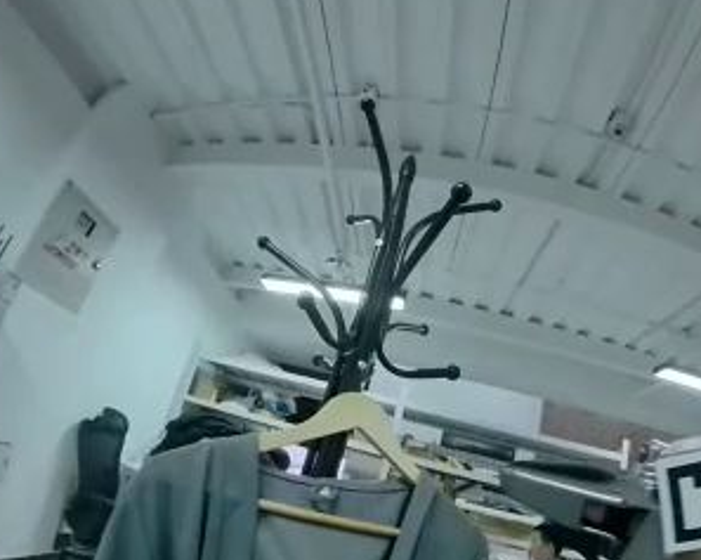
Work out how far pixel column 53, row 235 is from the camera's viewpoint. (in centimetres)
150.3 centimetres
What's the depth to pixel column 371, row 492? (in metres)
0.349 metres
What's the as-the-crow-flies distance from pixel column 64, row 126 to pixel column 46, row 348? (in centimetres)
120.0 centimetres
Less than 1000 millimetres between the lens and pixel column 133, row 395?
no
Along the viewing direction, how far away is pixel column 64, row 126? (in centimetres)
160.7 centimetres
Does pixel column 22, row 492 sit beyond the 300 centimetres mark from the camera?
no
